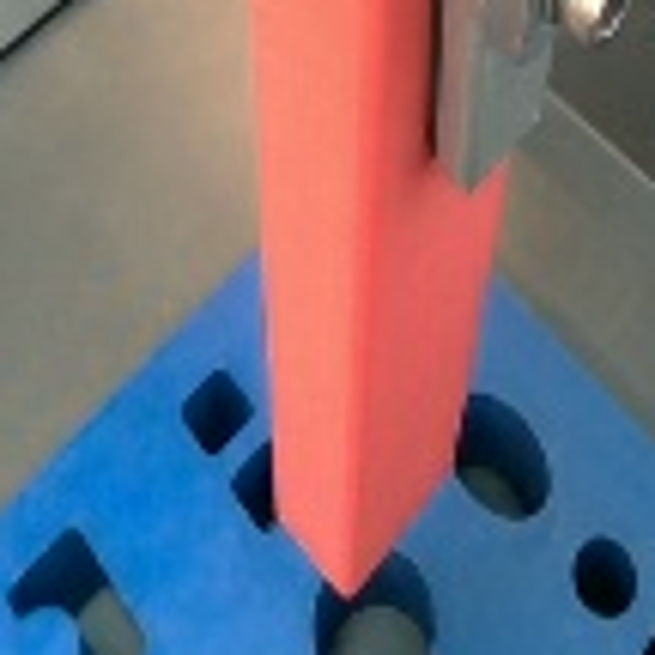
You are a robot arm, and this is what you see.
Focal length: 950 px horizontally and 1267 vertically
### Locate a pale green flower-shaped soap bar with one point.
Not in view

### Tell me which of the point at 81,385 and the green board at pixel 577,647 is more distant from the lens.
Not visible

### From this vantage point, how far off is the point at 366,124? [cm]
12.8 centimeters

### Estimate the distance from the camera to the point at 21,257. [cm]
47.1 centimeters

### What distance separates the bar at pixel 372,203 from the camera? [cm]
13.8 centimeters

